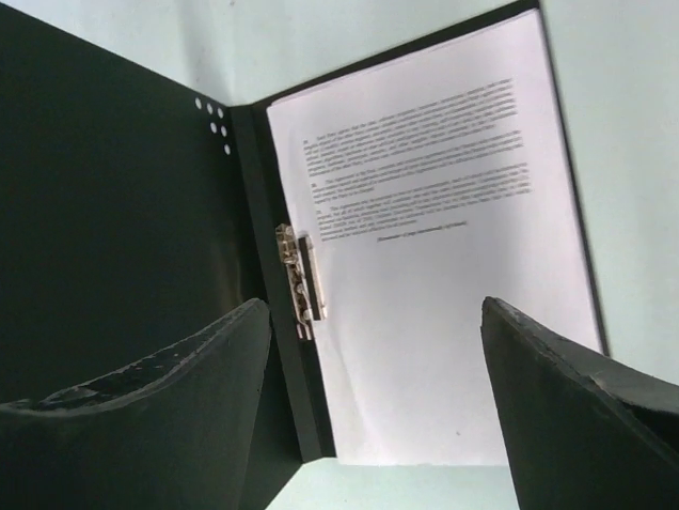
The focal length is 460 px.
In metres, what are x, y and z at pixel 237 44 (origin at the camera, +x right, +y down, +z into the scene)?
(-0.085, -0.177, 0.392)

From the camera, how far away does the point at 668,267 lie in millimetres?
261

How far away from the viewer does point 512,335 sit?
112mm

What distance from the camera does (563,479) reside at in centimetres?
8.2

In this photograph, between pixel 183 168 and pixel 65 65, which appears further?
pixel 183 168

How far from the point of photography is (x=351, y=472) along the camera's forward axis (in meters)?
0.382

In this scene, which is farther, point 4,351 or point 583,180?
point 583,180

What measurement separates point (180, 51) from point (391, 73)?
0.207m

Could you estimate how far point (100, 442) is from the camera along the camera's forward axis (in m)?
0.061

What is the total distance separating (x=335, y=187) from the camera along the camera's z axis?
0.361m

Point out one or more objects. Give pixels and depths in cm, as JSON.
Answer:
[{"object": "folder", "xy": [81, 211], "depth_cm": 24.9}, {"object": "metal clip", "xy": [299, 281], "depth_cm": 38.6}]

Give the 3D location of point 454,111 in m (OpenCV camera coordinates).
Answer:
(0.080, -0.099, 0.313)

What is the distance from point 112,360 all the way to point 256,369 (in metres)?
0.147

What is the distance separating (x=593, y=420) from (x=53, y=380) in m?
0.228

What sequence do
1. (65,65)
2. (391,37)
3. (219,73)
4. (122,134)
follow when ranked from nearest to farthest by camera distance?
(65,65), (122,134), (391,37), (219,73)

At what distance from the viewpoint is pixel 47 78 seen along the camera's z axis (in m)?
0.245

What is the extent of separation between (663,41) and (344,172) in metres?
0.222

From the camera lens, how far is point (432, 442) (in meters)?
0.344
